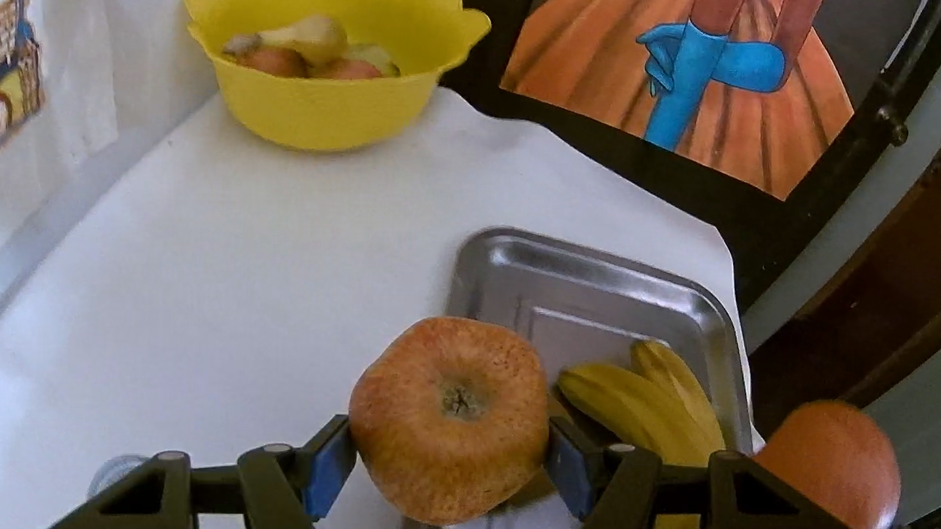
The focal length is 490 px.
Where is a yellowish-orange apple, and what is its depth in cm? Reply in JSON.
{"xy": [450, 421], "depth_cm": 12.5}
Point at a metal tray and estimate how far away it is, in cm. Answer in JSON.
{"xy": [584, 280], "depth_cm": 33.1}
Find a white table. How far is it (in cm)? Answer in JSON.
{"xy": [197, 300], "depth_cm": 25.0}
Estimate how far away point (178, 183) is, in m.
0.29
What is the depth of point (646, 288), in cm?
33.3
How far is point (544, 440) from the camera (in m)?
0.13
